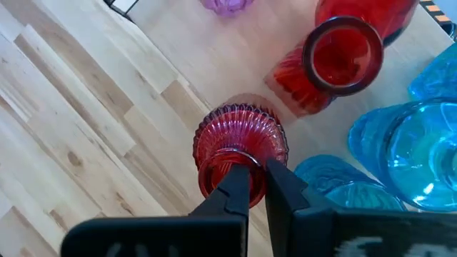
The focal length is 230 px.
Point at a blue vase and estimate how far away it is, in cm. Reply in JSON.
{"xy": [403, 135], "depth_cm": 14.1}
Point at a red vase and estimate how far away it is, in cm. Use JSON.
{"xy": [240, 138], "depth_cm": 11.4}
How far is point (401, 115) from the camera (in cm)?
14.9
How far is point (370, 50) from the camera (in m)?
0.107
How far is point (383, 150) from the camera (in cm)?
14.9
